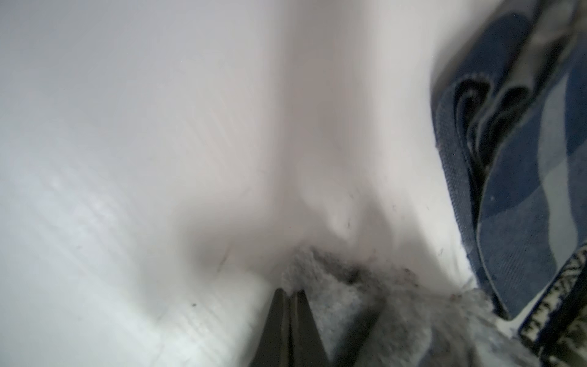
closest to cam between the spot at pixel [230, 105] and the spot at pixel [533, 310]? Reply in plain English. It looks like the spot at pixel [230, 105] is nearer.
I want to know how far the spot at pixel [189, 136] is from the camera. Measure in millimeters. Roughly is fine. Reply in plain English. Looks like 78mm.
Give me the depth of the spot at pixel [84, 291]. Measure in millimeters. Roughly is fine. Reply in plain English. Roughly 75mm.
The spot at pixel [488, 195] is how far from the camera (millimeters)? Roughly is fine. Reply in plain English. 130mm.
Give the depth of the spot at pixel [471, 93] relative to the camera. Measure in millimeters. Roughly is fine. Reply in plain English. That's 109mm.
Please report the distance between the lens and the spot at pixel [277, 15]. Measure in millimeters. Roughly is fine. Reply in plain English. I'd estimate 82mm.
